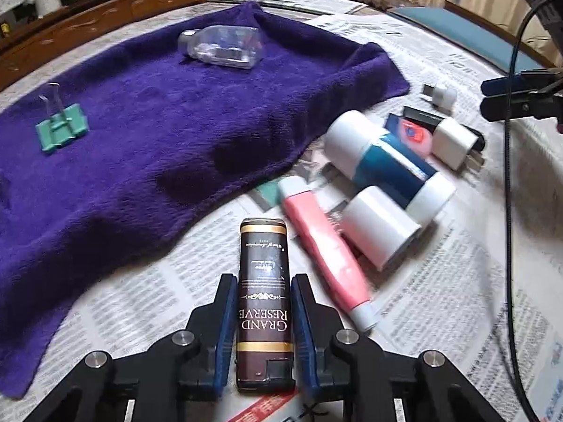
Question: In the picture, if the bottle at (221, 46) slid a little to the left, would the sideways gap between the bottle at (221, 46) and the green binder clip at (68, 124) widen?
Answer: No

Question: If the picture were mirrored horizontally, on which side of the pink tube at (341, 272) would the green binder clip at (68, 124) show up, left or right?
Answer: Right

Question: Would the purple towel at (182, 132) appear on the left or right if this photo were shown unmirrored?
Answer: Left

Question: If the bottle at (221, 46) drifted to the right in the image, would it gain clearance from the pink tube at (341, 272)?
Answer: No

